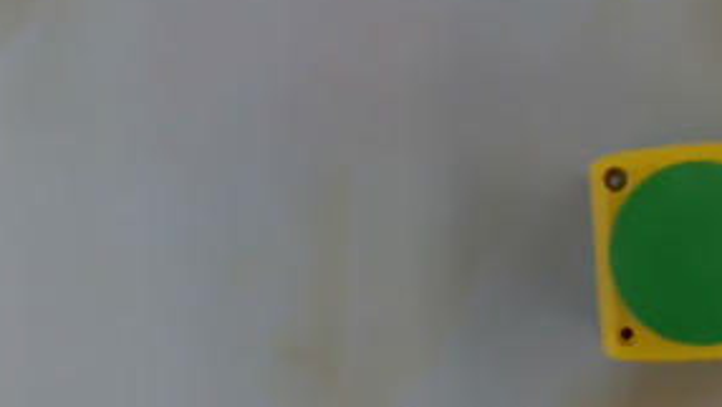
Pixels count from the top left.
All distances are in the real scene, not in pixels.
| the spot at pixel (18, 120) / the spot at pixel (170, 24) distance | 74 millimeters |
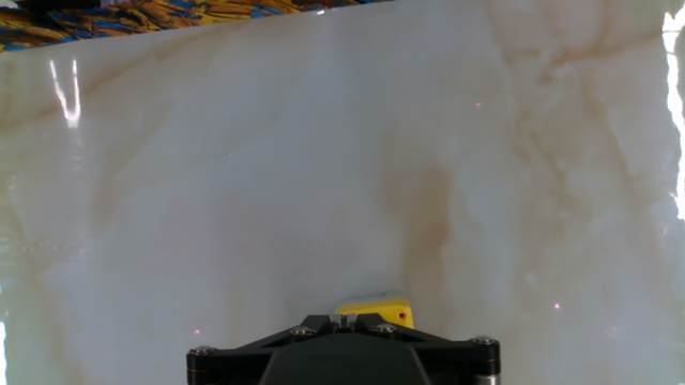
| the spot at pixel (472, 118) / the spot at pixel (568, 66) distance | 105 millimeters |
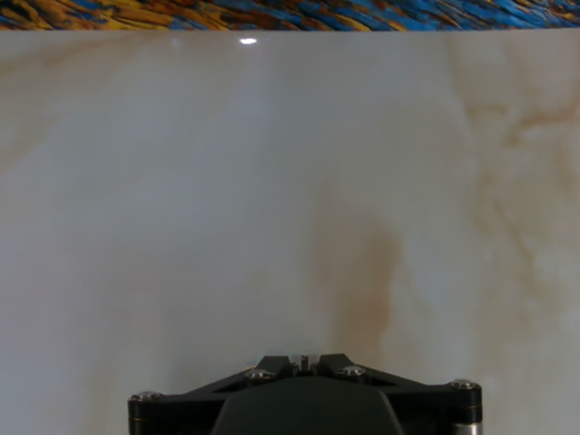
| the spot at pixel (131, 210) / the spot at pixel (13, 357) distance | 137 millimeters |
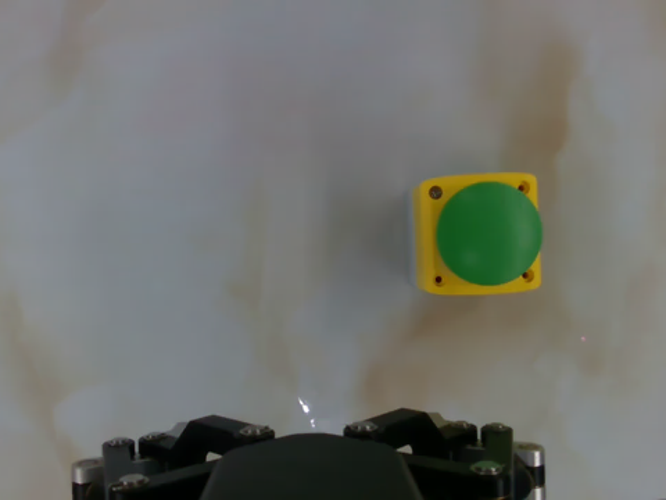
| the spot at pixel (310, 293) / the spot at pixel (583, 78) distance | 244 millimeters |
